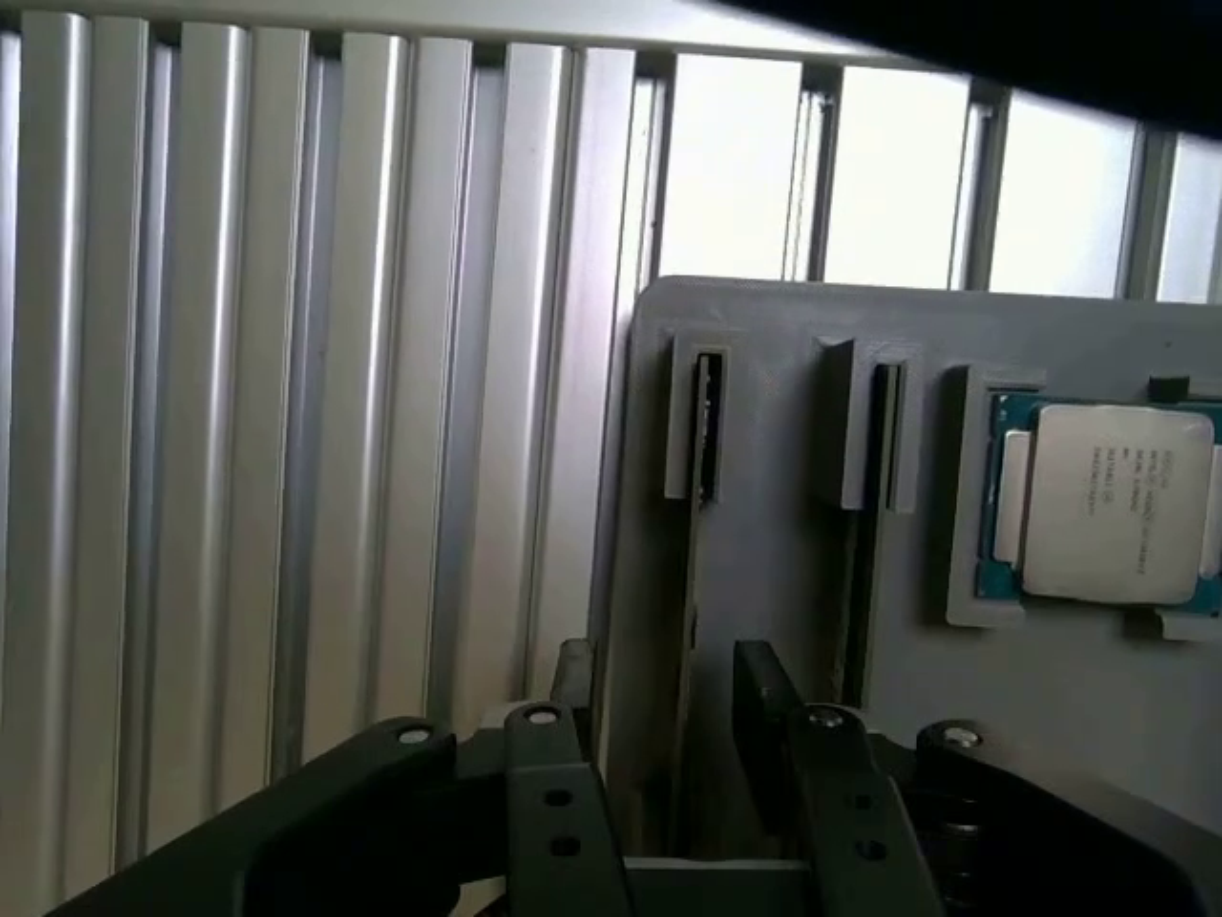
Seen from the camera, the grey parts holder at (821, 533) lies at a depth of 17.5 cm.
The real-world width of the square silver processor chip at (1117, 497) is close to 3.7 cm.
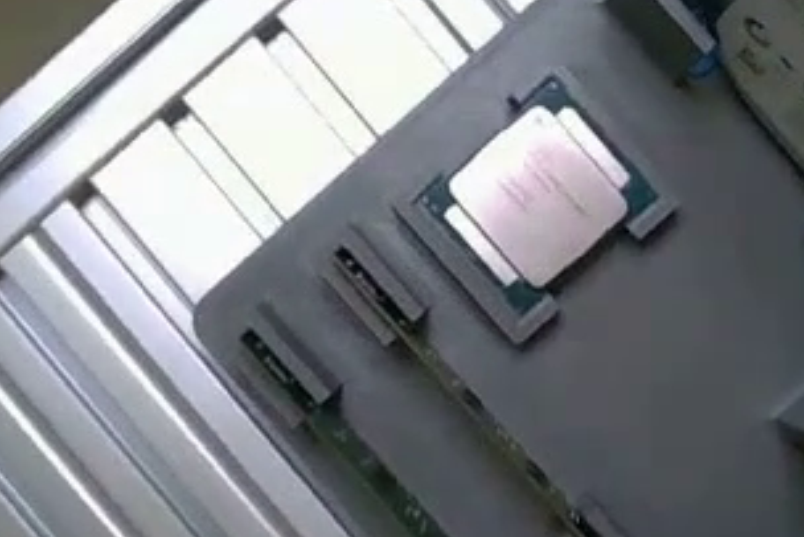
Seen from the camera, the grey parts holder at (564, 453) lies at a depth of 32.0 cm.
